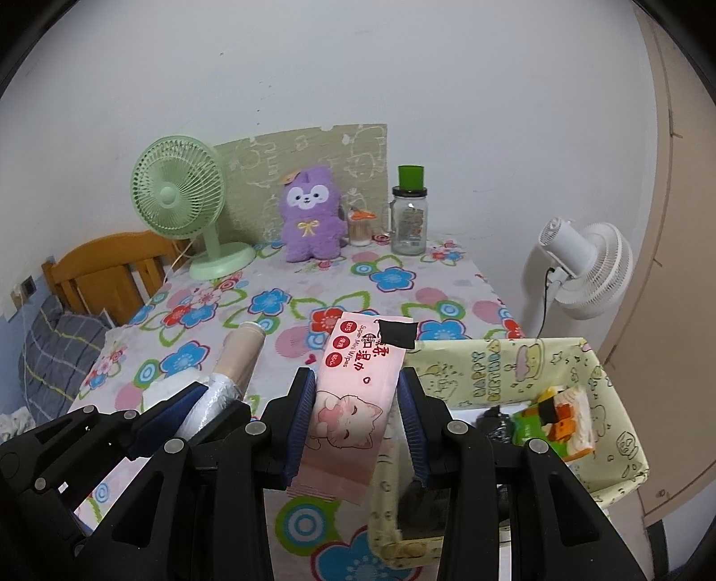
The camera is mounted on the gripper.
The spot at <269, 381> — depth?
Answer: 30.9 cm.
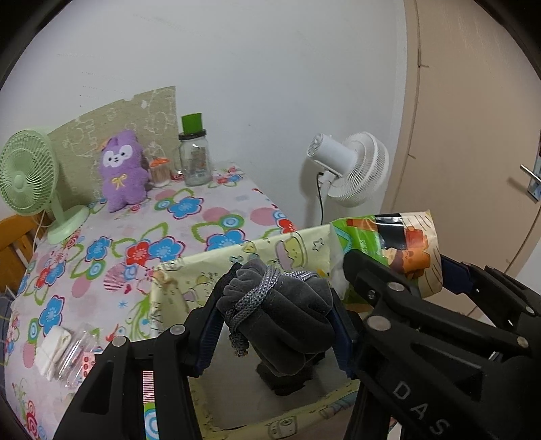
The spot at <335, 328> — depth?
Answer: 8.3 cm.
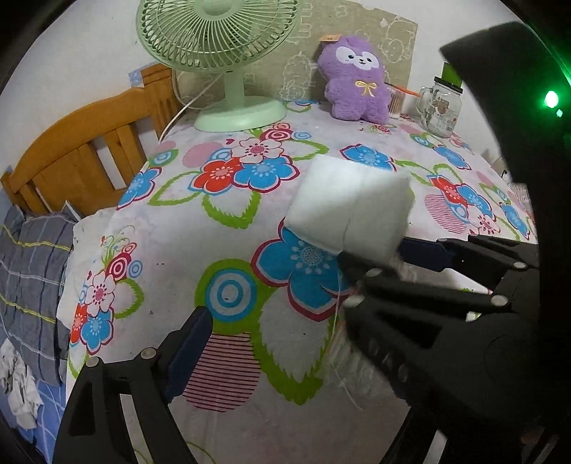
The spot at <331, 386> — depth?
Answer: 11.0 cm.
